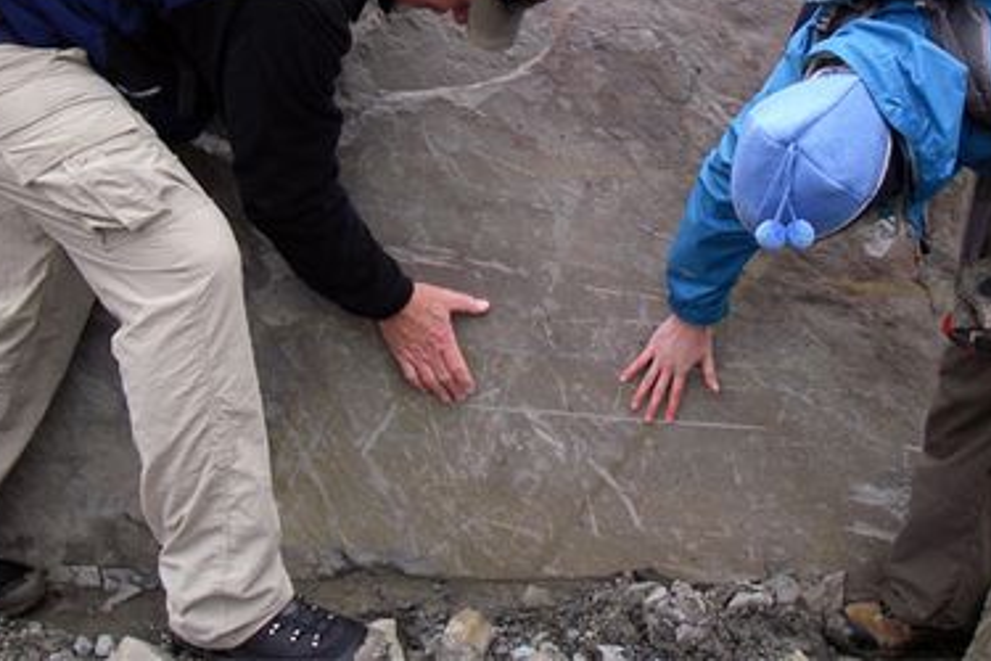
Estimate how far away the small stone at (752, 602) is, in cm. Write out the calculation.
Endpoints: (726, 605), (773, 600)
Real size ≈ 13.2 cm
Size in the image = √((773 − 726)² + (605 − 600)²) = 47 px
Focal length ≈ 1480 px
Depth = focal length × real size ÷ size in the image = 1480 × 13.2 ÷ 47 = 415.7 cm
